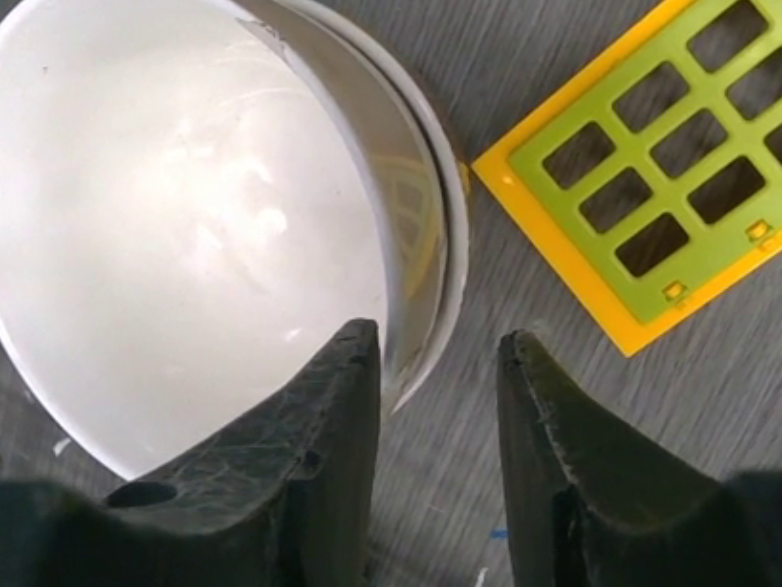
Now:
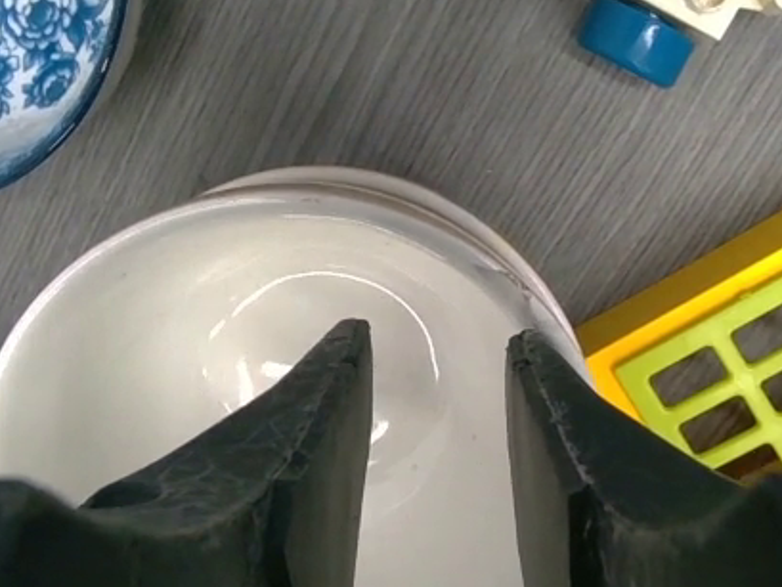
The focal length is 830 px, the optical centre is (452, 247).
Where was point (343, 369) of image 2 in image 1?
on the gripper
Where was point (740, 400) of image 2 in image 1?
[632, 171]
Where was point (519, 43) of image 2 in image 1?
out of view
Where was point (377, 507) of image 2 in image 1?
[306, 314]
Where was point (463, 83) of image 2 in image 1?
out of view
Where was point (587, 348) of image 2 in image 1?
[490, 149]
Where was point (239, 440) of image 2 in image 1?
on the gripper
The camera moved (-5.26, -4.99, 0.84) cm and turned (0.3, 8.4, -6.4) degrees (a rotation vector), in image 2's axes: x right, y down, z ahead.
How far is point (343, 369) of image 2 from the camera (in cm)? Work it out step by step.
In image 1: it moves with the camera, so can't triangulate
Depth by eye ≈ 11.8 cm
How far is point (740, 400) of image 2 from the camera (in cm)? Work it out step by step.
In image 1: (632, 171)
Lens distortion: small
With the camera's turn undone = (632, 171) rotated by (-0.3, -8.4, 6.4) degrees = (515, 190)
Shift in x = 515 − 740 = -225 px
Pixels from centre = 515 − 452 = 63 px
Depth = (focal length × move right − pixels from centre × move ahead) / shift = (830 × (-5.26) − 63 × 0.84) / (-225) = (-4365.8 − 52.92) / (-225) = -4418.72 / (-225) = 19.6 cm
